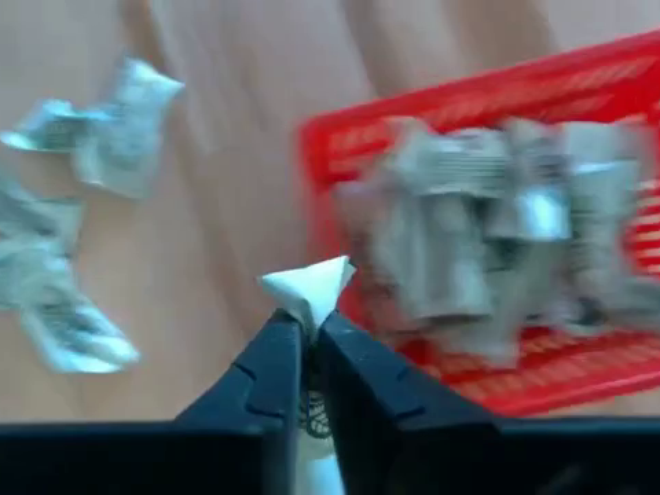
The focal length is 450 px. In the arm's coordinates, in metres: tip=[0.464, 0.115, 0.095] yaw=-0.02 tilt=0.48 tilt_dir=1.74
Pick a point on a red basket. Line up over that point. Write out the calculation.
Red basket: at (630, 80)
Where the gripper would land: (312, 313)
Error right in the picture ≈ 0.122 m
Error up in the picture ≈ 0.090 m
Picture right, in the arm's axes = (cos(yaw), sin(yaw)) = (cos(-0.02), sin(-0.02)) = (1.000, -0.020)
Picture up, in the arm's axes = (-sin(yaw), cos(yaw)) = (0.020, 1.000)
Move = error right × picture right + error up × picture up = 0.122 × (1.000, -0.020) + 0.090 × (0.020, 1.000) = (0.124, 0.088) m
New position = tip + move = (0.464, 0.115) + (0.124, 0.088) = (0.588, 0.203) m
Length of the move = √(0.124² + 0.088²) = 0.152 m
Already lined up (within 0.02 m)? 0.152 ≥ 0.02, so no
